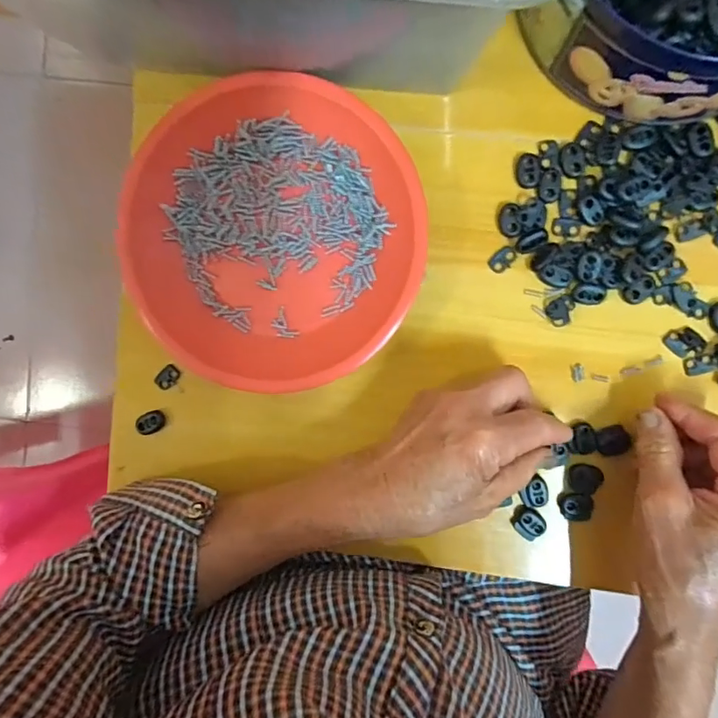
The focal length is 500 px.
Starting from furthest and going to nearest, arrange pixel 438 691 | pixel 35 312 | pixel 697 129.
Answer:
pixel 35 312, pixel 697 129, pixel 438 691

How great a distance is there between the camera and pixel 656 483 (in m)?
0.28

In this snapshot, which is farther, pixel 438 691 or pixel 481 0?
pixel 438 691

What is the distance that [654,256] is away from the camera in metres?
0.32

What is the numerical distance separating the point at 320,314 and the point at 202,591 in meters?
0.19

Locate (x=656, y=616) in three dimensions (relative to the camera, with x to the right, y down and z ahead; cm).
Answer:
(16.4, 14.2, 27.4)

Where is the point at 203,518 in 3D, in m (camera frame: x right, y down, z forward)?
(-0.095, 0.098, 0.303)

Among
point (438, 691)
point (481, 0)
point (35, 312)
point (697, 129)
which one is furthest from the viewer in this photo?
point (35, 312)

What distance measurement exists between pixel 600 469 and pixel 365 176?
0.25 m

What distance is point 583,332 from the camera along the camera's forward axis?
0.33 meters

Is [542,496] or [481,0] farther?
[542,496]

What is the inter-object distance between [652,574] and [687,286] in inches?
7.02

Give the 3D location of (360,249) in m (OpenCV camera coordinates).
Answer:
(0.001, -0.073, 0.331)

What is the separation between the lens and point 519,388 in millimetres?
299

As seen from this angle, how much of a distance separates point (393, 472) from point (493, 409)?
68mm

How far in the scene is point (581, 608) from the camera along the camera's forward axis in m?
0.39

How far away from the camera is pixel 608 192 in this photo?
0.31 m

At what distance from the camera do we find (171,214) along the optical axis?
1.081 feet

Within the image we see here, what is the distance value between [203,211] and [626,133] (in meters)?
0.28

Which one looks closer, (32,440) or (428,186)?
(428,186)

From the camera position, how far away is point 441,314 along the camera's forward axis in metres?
0.34

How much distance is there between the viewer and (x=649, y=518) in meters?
0.27

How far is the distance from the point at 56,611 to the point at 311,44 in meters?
0.35
